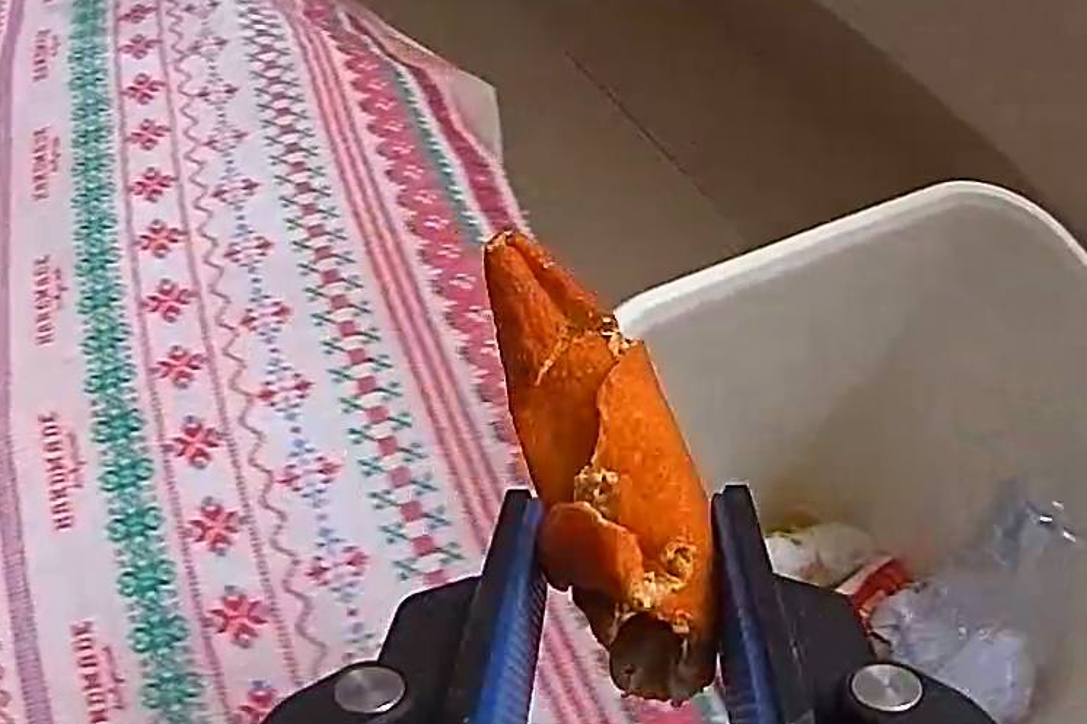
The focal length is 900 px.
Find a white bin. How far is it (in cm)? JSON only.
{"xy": [923, 351], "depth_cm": 41.7}
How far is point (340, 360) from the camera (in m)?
0.275
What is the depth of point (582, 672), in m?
0.222
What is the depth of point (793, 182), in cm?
73.6
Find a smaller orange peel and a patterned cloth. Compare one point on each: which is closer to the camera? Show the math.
Smaller orange peel: pixel (624, 542), depth ≈ 10.5 cm
Patterned cloth: pixel (57, 378), depth ≈ 25.5 cm
Compare the depths: 10.5 < 25.5
Answer: smaller orange peel
